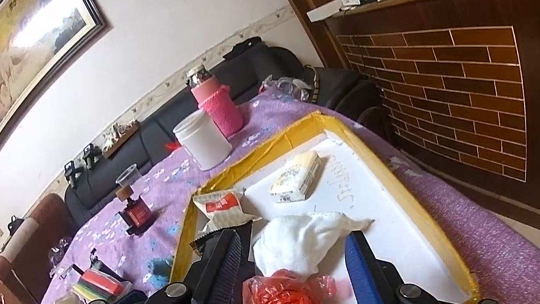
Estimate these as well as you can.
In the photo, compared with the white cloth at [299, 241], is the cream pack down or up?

Up

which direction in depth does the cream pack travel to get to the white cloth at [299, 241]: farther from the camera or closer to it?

Closer

